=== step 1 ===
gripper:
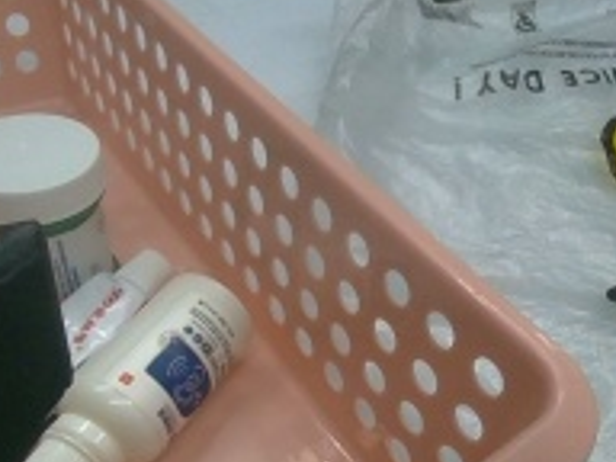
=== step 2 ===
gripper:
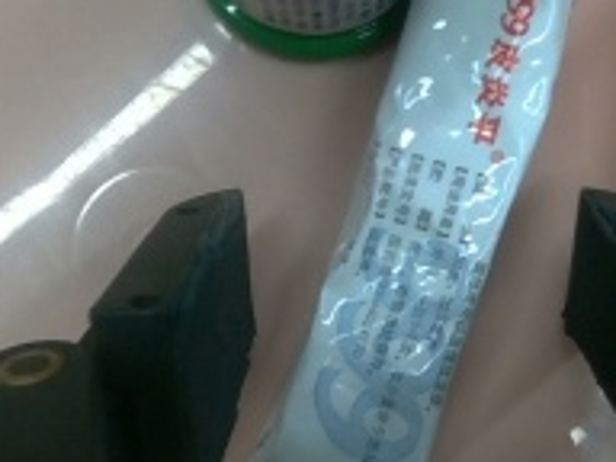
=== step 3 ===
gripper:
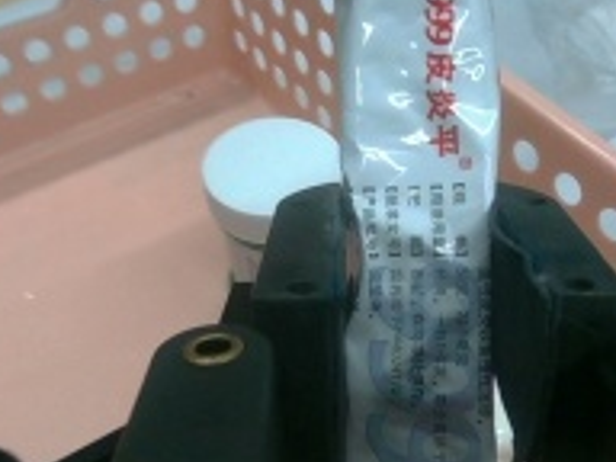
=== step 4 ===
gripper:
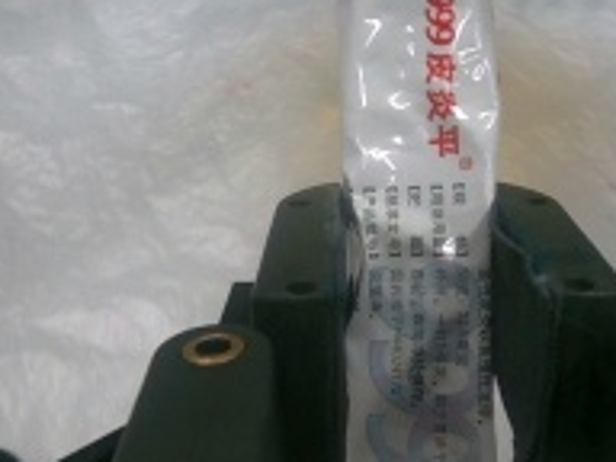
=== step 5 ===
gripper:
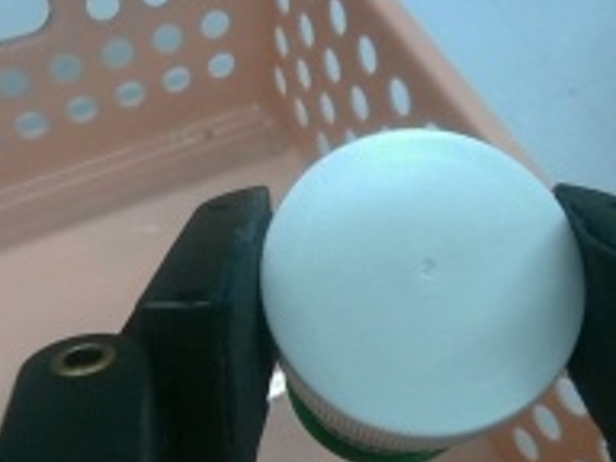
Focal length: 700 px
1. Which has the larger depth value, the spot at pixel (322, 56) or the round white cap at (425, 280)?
spot at pixel (322, 56)
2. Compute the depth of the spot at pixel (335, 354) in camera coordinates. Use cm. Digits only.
7.7
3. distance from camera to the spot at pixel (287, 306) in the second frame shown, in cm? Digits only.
10.8
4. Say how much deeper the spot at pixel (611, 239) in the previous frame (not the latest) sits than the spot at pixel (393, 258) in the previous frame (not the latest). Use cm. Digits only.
9.5
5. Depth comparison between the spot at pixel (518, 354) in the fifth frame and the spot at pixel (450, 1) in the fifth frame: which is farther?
spot at pixel (450, 1) in the fifth frame
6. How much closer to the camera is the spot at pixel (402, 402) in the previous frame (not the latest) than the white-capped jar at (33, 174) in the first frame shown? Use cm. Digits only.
10.6
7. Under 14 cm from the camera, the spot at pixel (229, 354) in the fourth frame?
Yes
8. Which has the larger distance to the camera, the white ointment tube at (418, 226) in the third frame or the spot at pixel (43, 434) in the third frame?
spot at pixel (43, 434) in the third frame
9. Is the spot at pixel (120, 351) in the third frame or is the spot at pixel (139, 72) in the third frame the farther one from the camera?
spot at pixel (139, 72) in the third frame
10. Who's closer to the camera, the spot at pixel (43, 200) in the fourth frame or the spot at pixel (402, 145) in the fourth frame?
spot at pixel (402, 145) in the fourth frame
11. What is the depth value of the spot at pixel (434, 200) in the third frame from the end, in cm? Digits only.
8.8
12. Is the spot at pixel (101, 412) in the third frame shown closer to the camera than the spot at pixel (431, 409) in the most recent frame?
No
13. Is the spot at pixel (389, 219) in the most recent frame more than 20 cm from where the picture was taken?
No
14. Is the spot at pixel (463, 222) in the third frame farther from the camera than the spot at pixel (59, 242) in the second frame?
No
